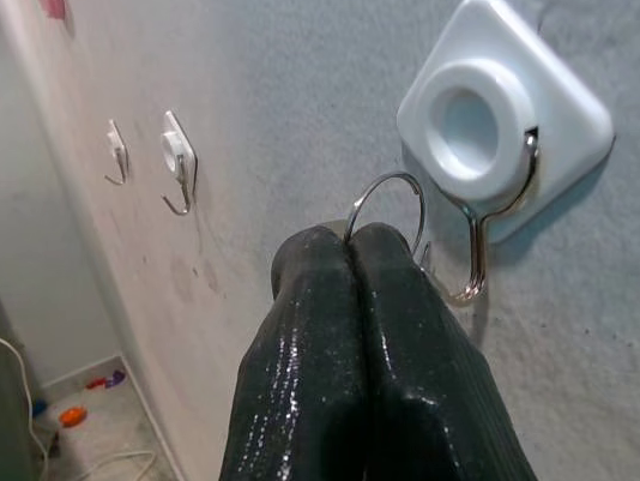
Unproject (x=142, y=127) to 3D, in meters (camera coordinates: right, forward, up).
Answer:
(-0.143, 0.388, 0.090)

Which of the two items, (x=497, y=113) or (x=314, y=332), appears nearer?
(x=314, y=332)

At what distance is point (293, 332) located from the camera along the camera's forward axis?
0.064m

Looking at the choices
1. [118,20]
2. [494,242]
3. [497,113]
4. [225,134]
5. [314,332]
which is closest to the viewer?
[314,332]

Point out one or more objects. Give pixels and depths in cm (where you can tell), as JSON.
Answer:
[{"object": "white square adhesive wall hook", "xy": [505, 124], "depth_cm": 9.1}, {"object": "thin silver key ring", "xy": [385, 210]}]

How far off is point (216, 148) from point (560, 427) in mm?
203

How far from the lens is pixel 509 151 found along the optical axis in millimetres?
91

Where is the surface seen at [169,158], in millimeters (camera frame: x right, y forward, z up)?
(-99, 318, 53)

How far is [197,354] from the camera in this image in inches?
19.15

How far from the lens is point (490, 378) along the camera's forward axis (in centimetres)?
6.5

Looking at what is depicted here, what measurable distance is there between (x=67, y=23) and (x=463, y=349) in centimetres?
61.8

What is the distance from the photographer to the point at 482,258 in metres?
0.115

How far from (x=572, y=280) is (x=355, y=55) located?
0.261 feet

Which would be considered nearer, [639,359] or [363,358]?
[363,358]

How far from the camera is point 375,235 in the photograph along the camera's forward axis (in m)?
0.103

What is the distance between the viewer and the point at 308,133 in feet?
0.552

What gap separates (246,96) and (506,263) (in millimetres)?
135

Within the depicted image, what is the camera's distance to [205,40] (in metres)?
0.220
